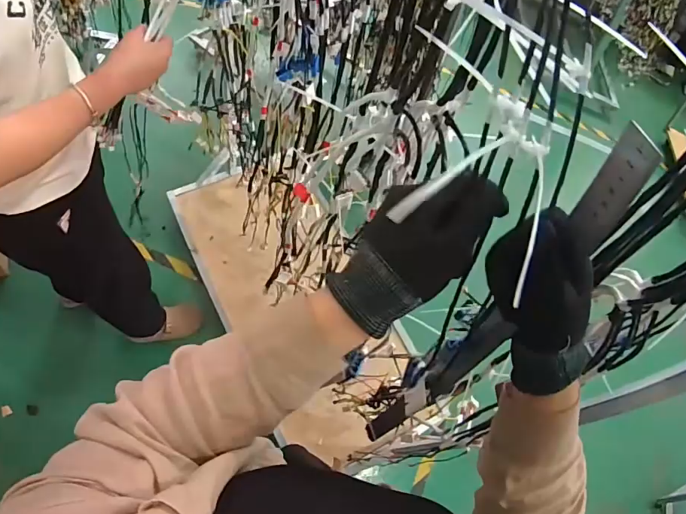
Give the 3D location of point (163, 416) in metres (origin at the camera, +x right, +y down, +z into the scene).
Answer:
(-0.113, 0.110, 0.281)

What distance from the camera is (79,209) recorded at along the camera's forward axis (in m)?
0.64

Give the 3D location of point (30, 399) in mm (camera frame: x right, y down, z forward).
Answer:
(-980, 515, 1226)

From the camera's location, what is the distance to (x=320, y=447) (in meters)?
1.26

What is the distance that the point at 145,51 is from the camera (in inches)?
21.17

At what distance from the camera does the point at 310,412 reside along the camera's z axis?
4.262 feet

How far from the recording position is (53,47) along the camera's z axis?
1.723 feet

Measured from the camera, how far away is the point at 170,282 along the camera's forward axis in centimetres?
150.8

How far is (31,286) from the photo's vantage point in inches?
54.43

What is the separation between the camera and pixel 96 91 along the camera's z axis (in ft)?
1.57

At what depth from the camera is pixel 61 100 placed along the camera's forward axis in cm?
43.1
